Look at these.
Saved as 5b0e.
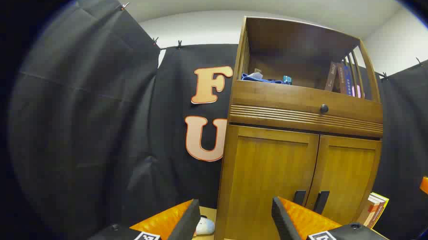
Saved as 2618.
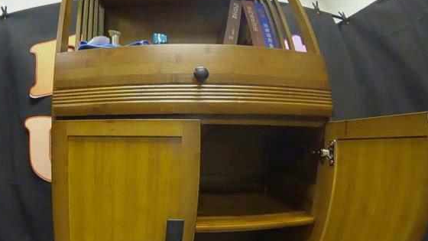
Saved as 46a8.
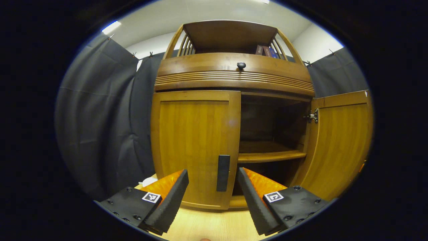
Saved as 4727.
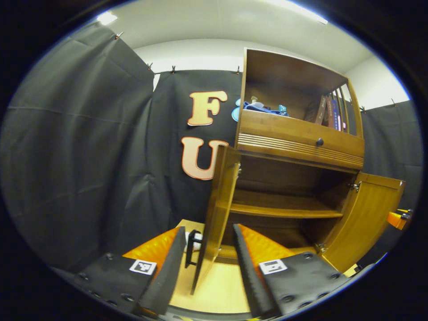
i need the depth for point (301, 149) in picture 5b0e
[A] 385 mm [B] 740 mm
[A] 385 mm
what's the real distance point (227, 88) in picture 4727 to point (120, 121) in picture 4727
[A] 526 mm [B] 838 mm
[B] 838 mm
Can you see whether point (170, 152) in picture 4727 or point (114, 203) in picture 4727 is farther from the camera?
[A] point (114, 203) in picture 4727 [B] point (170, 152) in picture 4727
[B] point (170, 152) in picture 4727
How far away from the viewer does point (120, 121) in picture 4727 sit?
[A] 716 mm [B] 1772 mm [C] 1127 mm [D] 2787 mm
[A] 716 mm
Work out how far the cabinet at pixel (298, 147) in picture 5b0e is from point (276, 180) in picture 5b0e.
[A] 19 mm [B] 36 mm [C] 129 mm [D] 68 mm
[C] 129 mm
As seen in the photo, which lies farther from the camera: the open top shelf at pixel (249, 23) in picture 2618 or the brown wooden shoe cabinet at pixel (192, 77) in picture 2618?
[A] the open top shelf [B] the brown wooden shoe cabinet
[A] the open top shelf
